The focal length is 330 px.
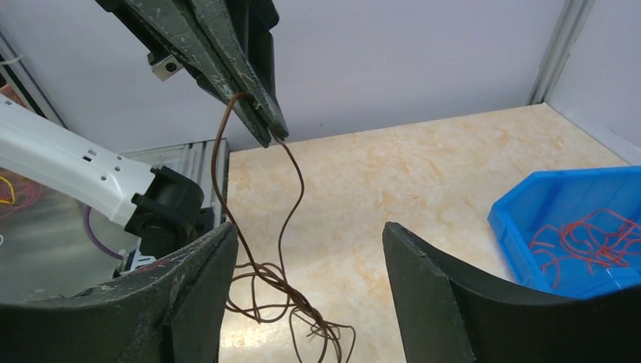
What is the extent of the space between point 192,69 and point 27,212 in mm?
610

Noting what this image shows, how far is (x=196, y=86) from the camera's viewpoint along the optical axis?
0.625 meters

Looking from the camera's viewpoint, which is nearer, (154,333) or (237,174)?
(154,333)

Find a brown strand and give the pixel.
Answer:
(214, 174)

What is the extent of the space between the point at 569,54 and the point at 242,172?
0.714 meters

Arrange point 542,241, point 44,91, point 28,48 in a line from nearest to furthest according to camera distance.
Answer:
point 542,241
point 28,48
point 44,91

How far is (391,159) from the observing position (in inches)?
24.36

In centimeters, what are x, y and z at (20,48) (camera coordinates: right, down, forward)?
(-49.5, -22.4, 53.4)

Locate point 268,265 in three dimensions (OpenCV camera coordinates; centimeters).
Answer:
(-7.5, 11.6, 46.9)

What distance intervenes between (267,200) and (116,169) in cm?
24.7

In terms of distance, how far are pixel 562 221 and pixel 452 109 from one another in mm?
374

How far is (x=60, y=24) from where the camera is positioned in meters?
0.521

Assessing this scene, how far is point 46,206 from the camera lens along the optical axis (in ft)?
1.917

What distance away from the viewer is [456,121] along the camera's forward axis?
698 mm

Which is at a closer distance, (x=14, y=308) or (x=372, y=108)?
(x=14, y=308)

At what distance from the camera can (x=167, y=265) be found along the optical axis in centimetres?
9.3

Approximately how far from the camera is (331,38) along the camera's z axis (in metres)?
0.606

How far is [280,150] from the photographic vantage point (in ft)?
2.185
